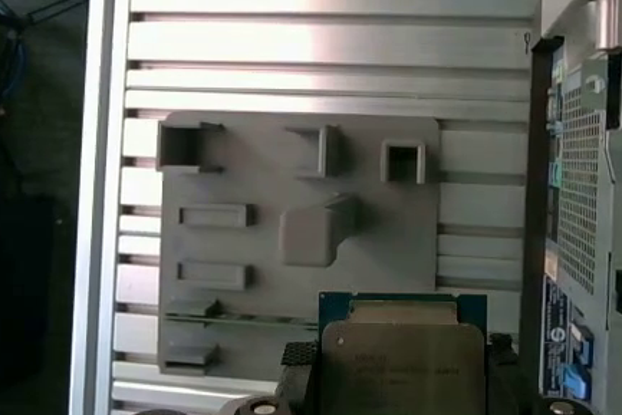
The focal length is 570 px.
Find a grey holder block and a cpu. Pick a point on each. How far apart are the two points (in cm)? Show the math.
Grey holder block: pixel (298, 223), depth: about 29.9 cm
Cpu: pixel (391, 392), depth: about 14.7 cm
Offset in the image plane: about 4.8 cm
Depth offset = 29.9 - 14.7 = 15.2 cm
Total distance = sqrt(offset in the image plane^2 + depth offset^2) = sqrt(4.8^2 + 15.2^2) = 15.9 cm
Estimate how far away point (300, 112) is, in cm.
44.7
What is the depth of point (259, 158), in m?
0.447
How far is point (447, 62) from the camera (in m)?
0.437
